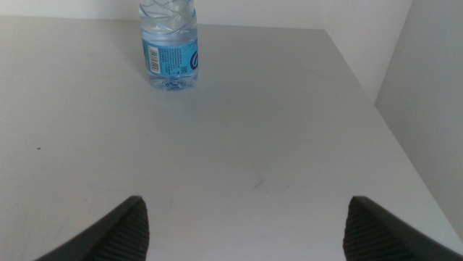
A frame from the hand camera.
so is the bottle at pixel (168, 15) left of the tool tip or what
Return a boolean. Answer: true
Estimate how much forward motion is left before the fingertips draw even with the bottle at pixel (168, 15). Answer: ~28.6 centimeters
